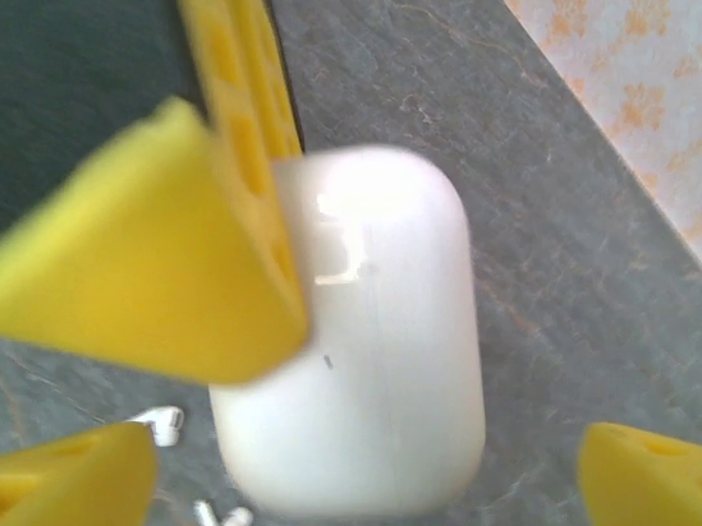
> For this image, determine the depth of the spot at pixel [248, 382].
about 7.3 centimeters
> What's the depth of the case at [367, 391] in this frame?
about 7.2 centimeters
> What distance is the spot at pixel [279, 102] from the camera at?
about 9.7 centimeters
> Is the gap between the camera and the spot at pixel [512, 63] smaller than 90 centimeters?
yes
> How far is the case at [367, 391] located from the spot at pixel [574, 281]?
about 42.0 centimeters
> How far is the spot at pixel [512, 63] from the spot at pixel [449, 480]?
about 57.7 centimeters
